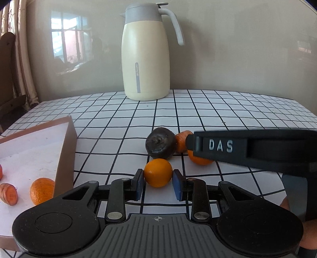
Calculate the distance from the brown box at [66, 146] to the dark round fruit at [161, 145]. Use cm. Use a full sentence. A straight line from the brown box at [66, 146] to the dark round fruit at [161, 145] would be 12.8 centimeters long.
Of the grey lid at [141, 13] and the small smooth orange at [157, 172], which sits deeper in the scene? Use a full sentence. Checking the grey lid at [141, 13] against the small smooth orange at [157, 172], the farther from the camera turns out to be the grey lid.
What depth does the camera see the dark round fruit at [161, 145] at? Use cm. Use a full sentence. From the lens, the dark round fruit at [161, 145] is about 18.9 centimeters away.
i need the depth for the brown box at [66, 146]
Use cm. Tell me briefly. The brown box at [66, 146] sits 17.0 centimeters from the camera.
